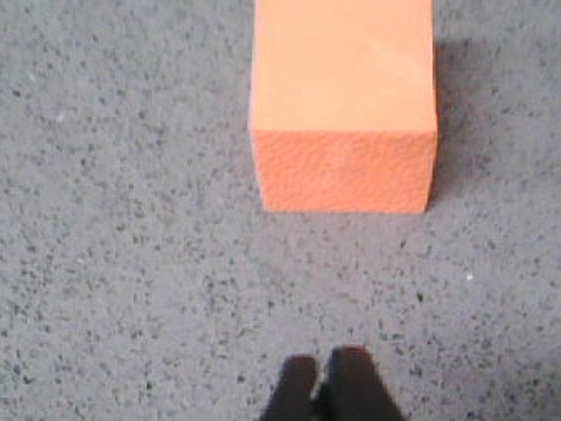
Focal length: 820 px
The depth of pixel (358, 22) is 27 centimeters.
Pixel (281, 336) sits 28 centimeters from the camera.
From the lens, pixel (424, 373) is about 27 centimeters away.
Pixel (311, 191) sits 29 centimeters from the camera.
